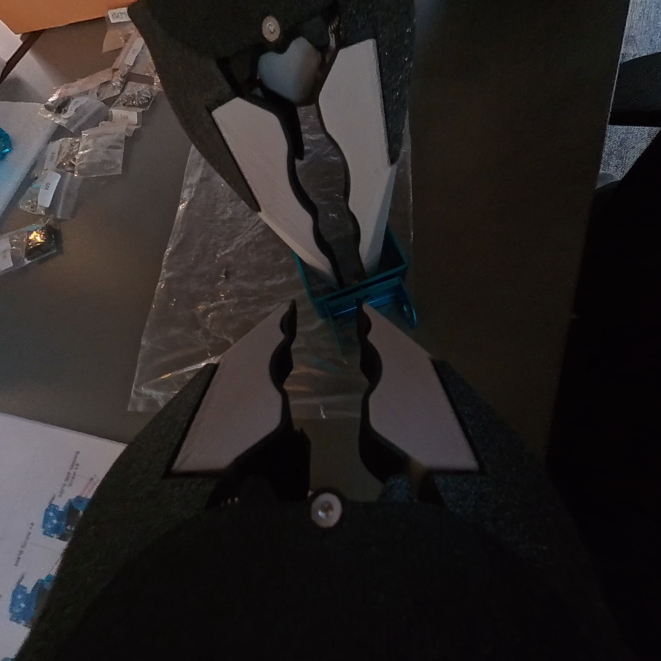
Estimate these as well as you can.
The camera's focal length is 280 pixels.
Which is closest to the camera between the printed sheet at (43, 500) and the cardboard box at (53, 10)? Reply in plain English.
The printed sheet is closer.

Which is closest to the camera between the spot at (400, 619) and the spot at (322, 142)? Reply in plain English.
The spot at (400, 619) is closer.

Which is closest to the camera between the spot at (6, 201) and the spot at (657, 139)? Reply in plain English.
The spot at (657, 139) is closer.

